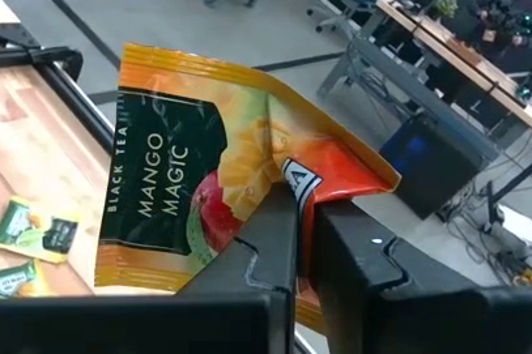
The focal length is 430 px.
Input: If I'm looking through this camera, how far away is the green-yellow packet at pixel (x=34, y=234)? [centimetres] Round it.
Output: Maybe 45 cm.
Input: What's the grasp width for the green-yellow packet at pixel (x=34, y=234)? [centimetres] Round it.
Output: About 7 cm across.
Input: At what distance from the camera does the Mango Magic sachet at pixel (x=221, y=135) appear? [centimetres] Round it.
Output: Estimated at 11 cm.
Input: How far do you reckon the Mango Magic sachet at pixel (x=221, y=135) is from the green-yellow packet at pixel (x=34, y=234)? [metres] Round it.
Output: 0.43 m or so.
